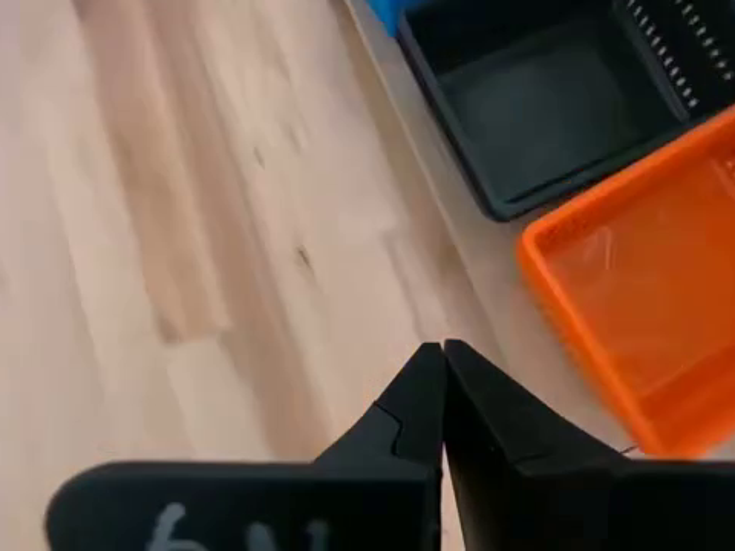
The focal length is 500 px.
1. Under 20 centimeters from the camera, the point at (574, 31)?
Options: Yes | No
No
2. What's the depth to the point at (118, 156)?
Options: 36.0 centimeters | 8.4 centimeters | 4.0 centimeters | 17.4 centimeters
36.0 centimeters
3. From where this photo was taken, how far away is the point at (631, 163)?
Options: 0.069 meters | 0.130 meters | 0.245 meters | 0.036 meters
0.245 meters
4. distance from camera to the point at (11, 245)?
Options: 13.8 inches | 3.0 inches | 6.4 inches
13.8 inches
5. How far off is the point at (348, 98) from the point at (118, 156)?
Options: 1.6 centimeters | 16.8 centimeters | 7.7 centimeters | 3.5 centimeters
16.8 centimeters
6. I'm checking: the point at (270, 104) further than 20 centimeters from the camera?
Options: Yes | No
Yes
